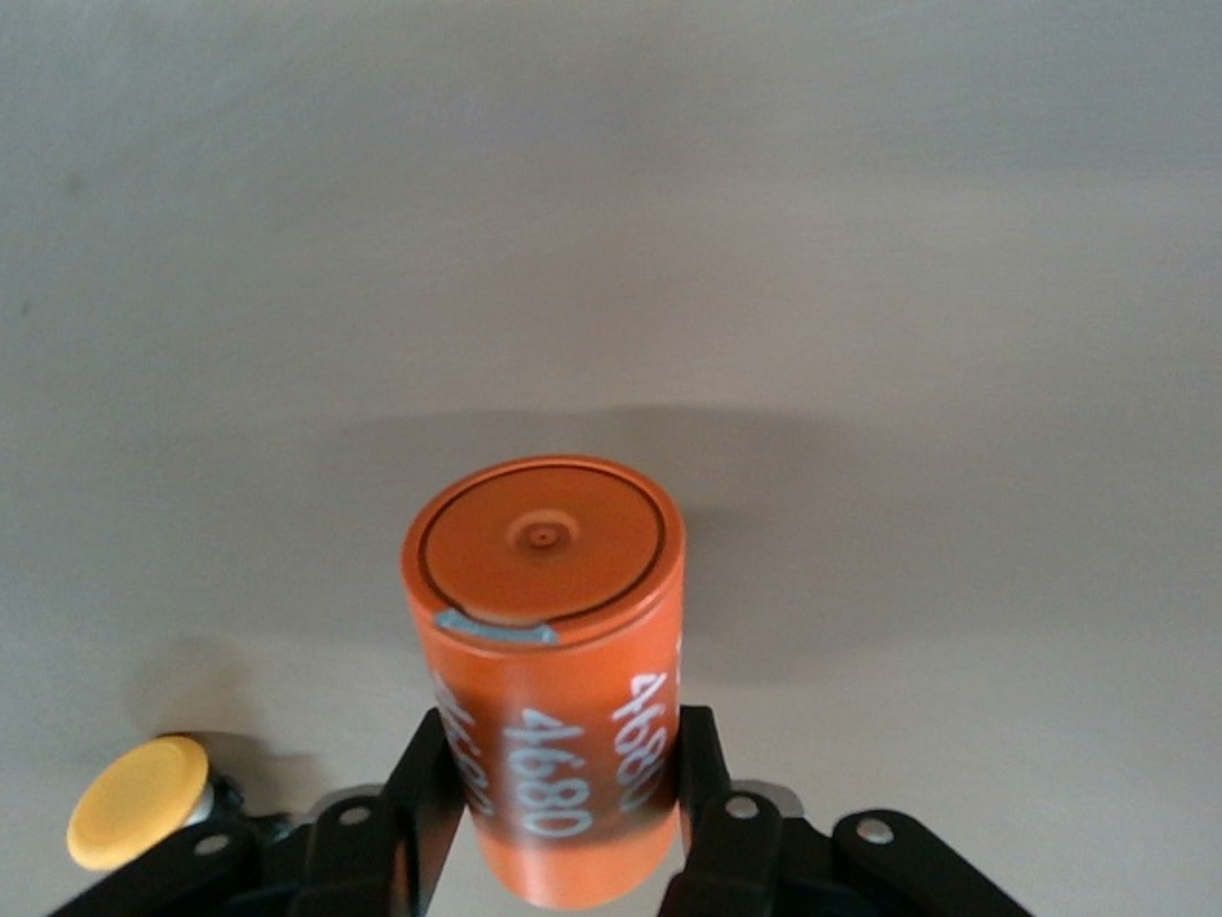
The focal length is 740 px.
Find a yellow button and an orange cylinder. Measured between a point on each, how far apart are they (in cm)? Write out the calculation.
Yellow button: pixel (146, 793), depth ~ 21.2 cm
Orange cylinder: pixel (545, 562), depth ~ 11.2 cm
Gap in the image plane ~ 14.9 cm
Depth gap = 21.2 - 11.2 = 10.0 cm
Straight-line distance = sqrt(gap in the image plane**2 + depth gap**2) = sqrt(14.9**2 + 10.0**2) = 17.9 cm
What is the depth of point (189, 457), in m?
0.168
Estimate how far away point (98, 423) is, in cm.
16.4
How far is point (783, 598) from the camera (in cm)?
18.2
